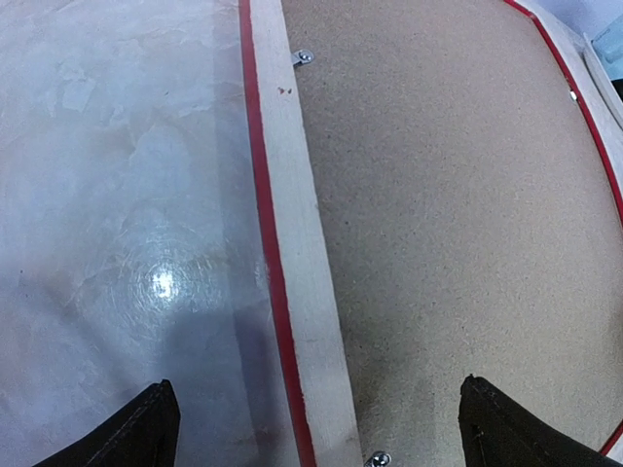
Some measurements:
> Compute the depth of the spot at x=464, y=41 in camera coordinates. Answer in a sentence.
From the look of it, the spot at x=464, y=41 is 20.5 cm from the camera.
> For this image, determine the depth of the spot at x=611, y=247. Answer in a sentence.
Relative to the camera, the spot at x=611, y=247 sits at a depth of 20.9 cm.
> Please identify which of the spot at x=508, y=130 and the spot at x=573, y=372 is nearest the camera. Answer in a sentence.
For the spot at x=508, y=130 versus the spot at x=573, y=372, closer to the camera is the spot at x=573, y=372.
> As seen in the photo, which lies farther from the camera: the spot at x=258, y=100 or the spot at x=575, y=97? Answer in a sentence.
Depth comparison of the spot at x=258, y=100 and the spot at x=575, y=97: the farther is the spot at x=575, y=97.
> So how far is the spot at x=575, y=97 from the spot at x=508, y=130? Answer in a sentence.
The Euclidean distance from the spot at x=575, y=97 to the spot at x=508, y=130 measures 16.8 cm.
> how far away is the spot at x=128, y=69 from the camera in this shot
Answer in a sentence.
The spot at x=128, y=69 sits 12.0 cm from the camera.
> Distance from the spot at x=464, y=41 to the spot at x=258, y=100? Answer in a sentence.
The estimated distance from the spot at x=464, y=41 to the spot at x=258, y=100 is 17.9 cm.
